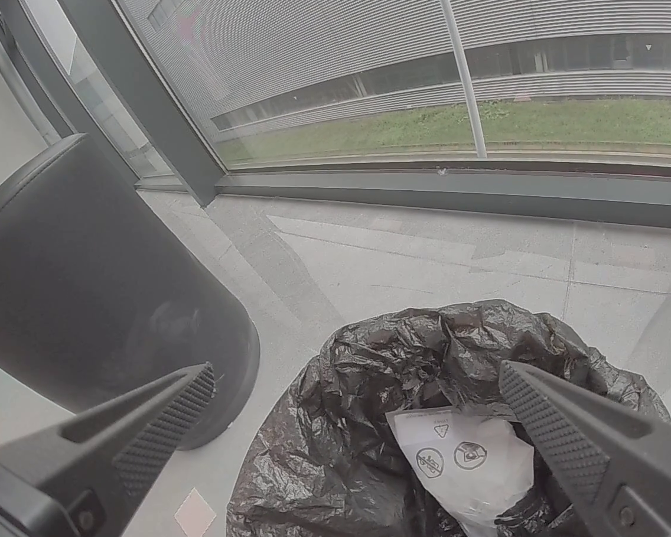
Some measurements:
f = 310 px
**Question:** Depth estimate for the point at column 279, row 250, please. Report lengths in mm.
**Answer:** 714

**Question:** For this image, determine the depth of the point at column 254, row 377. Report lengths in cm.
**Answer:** 50.3

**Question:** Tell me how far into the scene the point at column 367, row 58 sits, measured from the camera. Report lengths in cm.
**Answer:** 44.4

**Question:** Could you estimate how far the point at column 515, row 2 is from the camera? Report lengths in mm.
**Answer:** 255

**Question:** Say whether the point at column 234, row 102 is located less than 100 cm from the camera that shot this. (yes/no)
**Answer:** Yes

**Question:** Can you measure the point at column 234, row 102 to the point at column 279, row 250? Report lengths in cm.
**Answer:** 41.2

